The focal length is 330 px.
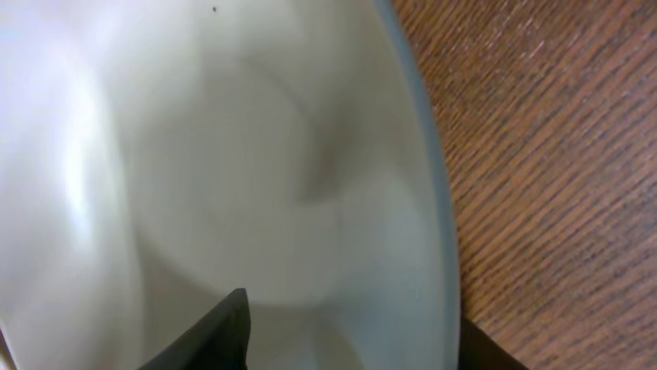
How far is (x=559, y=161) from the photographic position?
7.8cm

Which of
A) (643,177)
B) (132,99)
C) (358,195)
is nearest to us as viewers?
(643,177)

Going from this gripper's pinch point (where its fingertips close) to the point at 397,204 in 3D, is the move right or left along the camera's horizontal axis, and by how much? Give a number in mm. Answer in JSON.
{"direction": "right", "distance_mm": 21}

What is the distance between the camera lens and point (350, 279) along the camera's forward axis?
102 mm

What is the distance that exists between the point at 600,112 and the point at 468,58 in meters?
0.032

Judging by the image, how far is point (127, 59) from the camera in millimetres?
125

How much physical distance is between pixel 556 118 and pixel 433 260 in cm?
4.6

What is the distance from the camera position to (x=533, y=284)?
84mm

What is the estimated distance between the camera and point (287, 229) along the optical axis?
11.0cm

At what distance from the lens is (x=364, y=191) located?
0.320ft

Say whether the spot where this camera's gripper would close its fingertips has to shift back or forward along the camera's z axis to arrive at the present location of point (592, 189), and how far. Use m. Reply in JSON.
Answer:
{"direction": "back", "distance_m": 0.019}

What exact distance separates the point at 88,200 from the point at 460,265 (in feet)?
0.506

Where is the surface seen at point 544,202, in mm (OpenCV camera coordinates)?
(53, 5, 80)

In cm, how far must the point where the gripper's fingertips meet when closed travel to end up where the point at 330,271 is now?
1.3

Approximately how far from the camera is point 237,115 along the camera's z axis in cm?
11.2

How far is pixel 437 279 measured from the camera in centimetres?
9.2

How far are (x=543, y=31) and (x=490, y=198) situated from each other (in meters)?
0.041

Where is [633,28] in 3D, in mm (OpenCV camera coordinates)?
(64, -32, 69)

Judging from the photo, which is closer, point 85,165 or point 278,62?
point 278,62

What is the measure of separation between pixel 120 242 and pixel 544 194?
161mm

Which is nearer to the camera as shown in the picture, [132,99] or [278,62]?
[278,62]

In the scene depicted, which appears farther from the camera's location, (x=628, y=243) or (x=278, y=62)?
(x=278, y=62)

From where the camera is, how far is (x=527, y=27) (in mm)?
78

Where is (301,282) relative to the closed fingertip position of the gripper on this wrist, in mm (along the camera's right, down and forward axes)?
(-8, -2, 16)

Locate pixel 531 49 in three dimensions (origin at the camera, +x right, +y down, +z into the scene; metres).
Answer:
(0.049, -0.032, 0.078)

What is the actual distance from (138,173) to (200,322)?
0.285ft

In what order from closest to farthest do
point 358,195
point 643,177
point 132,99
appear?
point 643,177, point 358,195, point 132,99
